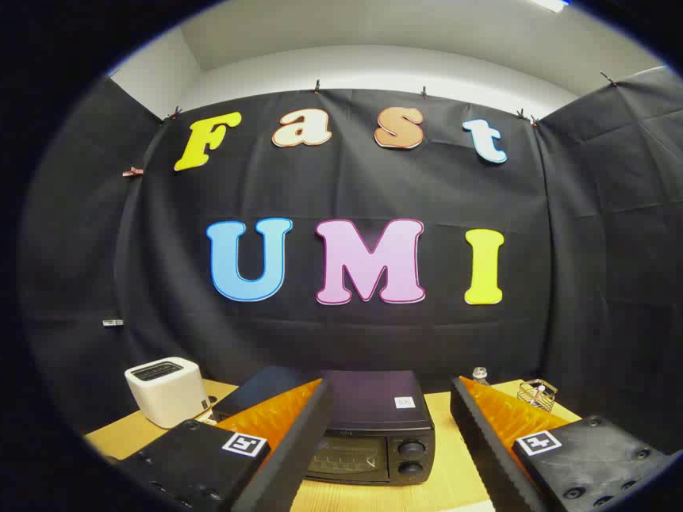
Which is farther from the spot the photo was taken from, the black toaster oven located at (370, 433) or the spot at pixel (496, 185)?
spot at pixel (496, 185)

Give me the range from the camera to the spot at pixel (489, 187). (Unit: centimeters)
91.6

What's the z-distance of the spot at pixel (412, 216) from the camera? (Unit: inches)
35.0

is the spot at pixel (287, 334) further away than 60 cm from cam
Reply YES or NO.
YES

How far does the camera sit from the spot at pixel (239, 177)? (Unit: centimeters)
92.9

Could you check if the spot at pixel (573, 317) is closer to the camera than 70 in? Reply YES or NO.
YES

